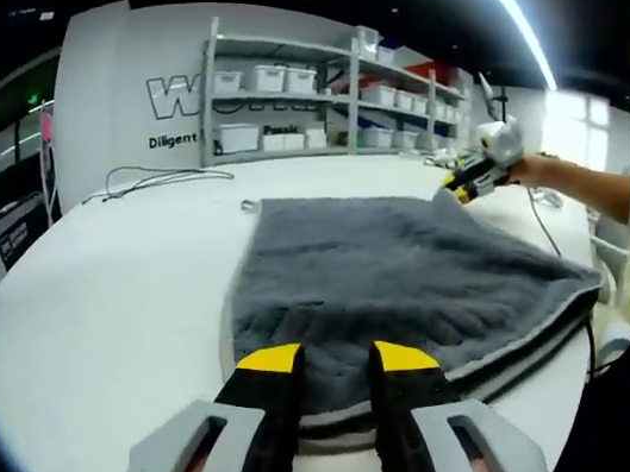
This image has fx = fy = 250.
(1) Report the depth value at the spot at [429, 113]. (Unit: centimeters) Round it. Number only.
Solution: 322
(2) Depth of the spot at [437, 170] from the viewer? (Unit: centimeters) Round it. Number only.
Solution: 95
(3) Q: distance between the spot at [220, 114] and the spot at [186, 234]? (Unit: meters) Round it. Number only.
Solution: 2.56
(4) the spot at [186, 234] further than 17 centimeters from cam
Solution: Yes
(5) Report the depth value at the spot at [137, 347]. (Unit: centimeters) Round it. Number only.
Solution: 13
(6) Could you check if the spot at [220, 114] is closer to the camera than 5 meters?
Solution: Yes
